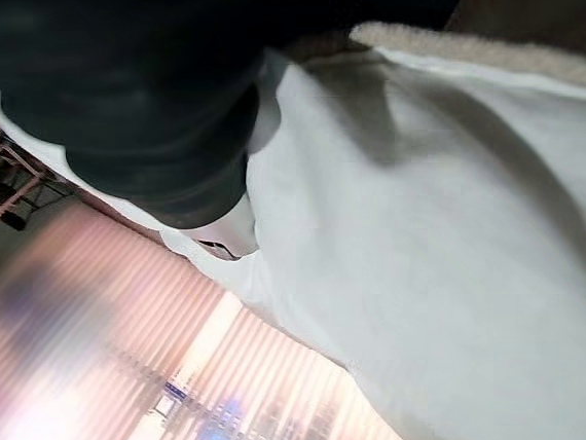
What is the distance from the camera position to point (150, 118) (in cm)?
7.2

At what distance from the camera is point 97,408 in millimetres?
1389

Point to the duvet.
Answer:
(460, 275)

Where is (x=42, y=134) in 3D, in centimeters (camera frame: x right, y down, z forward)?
(-6.2, -2.1, 7.8)

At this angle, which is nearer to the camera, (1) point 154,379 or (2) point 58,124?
(2) point 58,124

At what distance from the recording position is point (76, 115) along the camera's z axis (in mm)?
73

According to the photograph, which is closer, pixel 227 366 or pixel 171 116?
pixel 171 116

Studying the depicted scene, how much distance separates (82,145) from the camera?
0.078m

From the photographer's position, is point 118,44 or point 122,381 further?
point 122,381

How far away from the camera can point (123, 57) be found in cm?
6.3

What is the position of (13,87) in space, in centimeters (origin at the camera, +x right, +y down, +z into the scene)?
(-6.2, -2.9, 7.0)

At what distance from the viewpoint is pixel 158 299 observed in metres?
1.596

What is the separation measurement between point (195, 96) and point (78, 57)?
0.90 inches

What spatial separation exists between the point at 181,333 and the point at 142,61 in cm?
167.2

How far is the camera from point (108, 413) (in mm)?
1386

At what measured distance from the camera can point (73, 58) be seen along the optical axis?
2.43 inches

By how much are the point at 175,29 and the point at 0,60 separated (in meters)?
0.035

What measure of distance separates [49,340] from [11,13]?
1.899 meters
